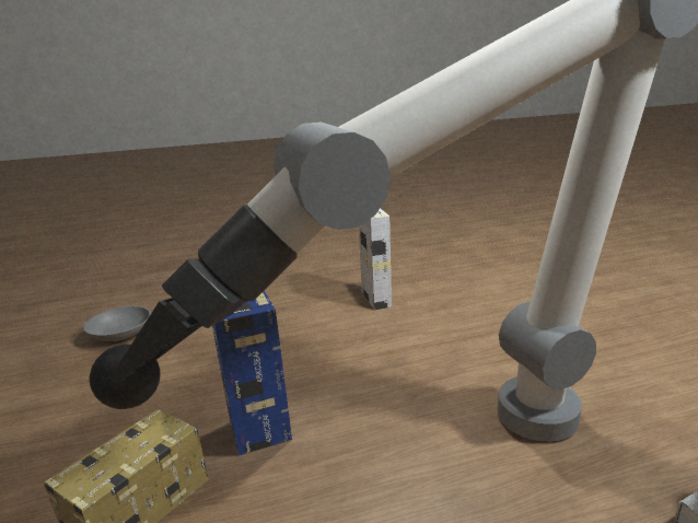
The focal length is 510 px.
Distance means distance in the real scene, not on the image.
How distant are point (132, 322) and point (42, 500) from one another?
43.2 centimetres

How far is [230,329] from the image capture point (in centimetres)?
57.7

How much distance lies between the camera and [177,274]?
39.8 cm

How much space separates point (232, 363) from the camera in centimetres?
59.1

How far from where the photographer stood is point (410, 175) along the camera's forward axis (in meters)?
2.099

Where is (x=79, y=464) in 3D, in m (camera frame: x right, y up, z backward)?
(-0.278, -0.210, -0.530)

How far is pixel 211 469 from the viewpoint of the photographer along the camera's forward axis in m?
0.617

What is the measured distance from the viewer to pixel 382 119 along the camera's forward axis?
0.437 m

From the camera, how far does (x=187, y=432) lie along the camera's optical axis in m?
0.566

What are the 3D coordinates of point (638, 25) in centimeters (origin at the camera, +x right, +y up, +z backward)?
(27.6, 22.4, -48.7)

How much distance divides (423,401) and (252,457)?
0.246 meters

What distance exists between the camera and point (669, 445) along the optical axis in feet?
1.973

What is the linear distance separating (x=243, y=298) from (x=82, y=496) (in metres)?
0.259

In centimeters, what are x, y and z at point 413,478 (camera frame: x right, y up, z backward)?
(7.4, -25.3, -58.1)

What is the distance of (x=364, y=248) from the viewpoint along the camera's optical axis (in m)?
0.992

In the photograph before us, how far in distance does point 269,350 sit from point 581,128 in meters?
0.426
